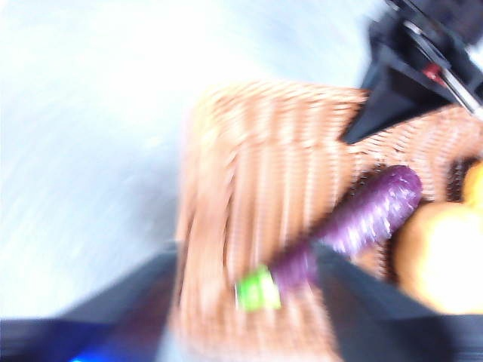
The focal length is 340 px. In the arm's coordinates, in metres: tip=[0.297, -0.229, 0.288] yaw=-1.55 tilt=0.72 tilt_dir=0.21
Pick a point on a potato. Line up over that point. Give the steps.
Potato: pixel (438, 257)
Spot straight below the gripper: (289, 285)
Gap right in the picture ≈ 0.123 m
Gap up in the picture ≈ 0.014 m
Picture right, in the arm's axes = (cos(yaw), sin(yaw)) = (cos(-1.55), sin(-1.55)) = (0.021, -1.000)
Picture up, in the arm's axes = (-sin(yaw), cos(yaw)) = (1.000, 0.021)
Move = gap right × picture right + gap up × picture up = 0.123 × (0.021, -1.000) + 0.014 × (1.000, 0.021) = (0.017, -0.123) m
New position = tip + move = (0.297, -0.229) + (0.017, -0.123) = (0.314, -0.352) m
Length of the move = √(0.017² + (-0.123)²) = 0.124 m
Lined up before moving (within 0.02 m)? 0.124 ≥ 0.02, so no
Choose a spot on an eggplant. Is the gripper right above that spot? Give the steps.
Eggplant: pixel (362, 219)
Spot straight below the gripper: (289, 285)
Gap right in the picture ≈ 0.067 m
Gap up in the picture ≈ 0.043 m
Picture right, in the arm's axes = (cos(yaw), sin(yaw)) = (cos(-1.55), sin(-1.55)) = (0.021, -1.000)
Picture up, in the arm's axes = (-sin(yaw), cos(yaw)) = (1.000, 0.021)
Move = gap right × picture right + gap up × picture up = 0.067 × (0.021, -1.000) + 0.043 × (1.000, 0.021) = (0.044, -0.066) m
New position = tip + move = (0.297, -0.229) + (0.044, -0.066) = (0.341, -0.295) m
Length of the move = √(0.044² + (-0.066)²) = 0.079 m
Lined up (within 0.02 m)? 0.079 ≥ 0.02, so no
